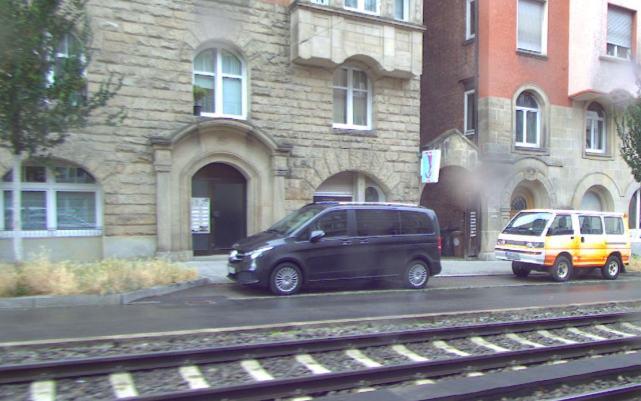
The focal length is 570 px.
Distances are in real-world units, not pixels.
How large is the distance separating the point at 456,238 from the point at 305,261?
1027cm

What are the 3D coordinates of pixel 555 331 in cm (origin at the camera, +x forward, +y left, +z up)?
(804, -350, -186)

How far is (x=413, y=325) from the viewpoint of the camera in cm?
748

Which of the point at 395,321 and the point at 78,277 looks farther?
the point at 78,277

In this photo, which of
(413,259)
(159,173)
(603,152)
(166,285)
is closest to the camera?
(166,285)

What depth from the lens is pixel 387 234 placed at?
41.4ft

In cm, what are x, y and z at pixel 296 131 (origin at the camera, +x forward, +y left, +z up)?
(1689, 67, 192)

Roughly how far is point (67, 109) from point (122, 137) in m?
3.29

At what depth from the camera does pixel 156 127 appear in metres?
15.2

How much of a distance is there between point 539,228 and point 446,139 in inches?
212

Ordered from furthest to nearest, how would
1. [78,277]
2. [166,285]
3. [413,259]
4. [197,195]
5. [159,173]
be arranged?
[197,195] > [159,173] > [413,259] > [166,285] > [78,277]

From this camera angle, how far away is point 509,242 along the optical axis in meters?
15.4

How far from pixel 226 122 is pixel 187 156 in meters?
1.42

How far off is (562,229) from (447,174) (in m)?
7.16

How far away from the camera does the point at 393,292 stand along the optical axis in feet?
36.5

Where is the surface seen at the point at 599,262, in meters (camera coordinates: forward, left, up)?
(16.01, -8.25, -1.73)

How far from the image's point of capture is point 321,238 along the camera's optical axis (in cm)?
1192

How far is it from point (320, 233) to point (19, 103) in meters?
6.01

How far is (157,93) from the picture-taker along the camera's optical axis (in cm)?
1528

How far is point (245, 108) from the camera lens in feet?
53.8

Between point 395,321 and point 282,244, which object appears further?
point 282,244

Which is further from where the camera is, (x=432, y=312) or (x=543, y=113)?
(x=543, y=113)

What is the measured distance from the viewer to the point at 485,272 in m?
15.7
